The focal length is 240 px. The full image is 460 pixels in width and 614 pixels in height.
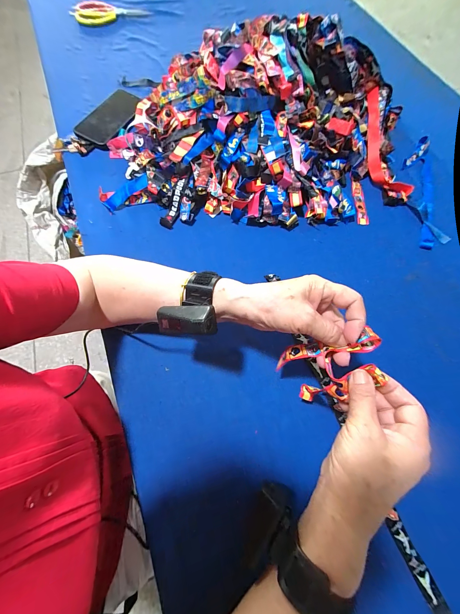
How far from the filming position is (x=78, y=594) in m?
0.186

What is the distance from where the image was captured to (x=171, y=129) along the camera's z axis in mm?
461

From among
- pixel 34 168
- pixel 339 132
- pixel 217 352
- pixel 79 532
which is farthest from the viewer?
pixel 34 168

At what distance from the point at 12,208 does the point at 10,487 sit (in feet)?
5.562

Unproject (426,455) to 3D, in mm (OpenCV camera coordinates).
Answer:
(168, 127, 206)

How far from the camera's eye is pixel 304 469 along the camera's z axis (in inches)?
11.97

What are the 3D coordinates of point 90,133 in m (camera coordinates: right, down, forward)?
(-0.286, -0.355, 0.496)

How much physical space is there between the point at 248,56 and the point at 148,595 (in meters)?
1.466

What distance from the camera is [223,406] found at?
0.335 meters

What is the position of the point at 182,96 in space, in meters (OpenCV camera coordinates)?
(-0.089, -0.392, 0.450)

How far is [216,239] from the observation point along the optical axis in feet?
1.509

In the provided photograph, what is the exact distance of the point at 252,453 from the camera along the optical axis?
313 mm

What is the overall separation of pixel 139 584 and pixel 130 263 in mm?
449

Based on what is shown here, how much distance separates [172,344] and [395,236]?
0.454 meters

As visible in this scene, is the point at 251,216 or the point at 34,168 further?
the point at 34,168

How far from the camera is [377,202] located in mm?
492

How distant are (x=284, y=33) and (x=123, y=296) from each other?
22.10 inches

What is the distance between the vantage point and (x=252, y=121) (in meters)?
0.433

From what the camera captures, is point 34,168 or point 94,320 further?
point 34,168

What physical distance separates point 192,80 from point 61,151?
0.301m

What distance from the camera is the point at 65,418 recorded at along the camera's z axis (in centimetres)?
23.5

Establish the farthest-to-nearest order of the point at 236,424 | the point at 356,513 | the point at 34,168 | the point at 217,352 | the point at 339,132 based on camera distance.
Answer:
1. the point at 34,168
2. the point at 339,132
3. the point at 217,352
4. the point at 236,424
5. the point at 356,513
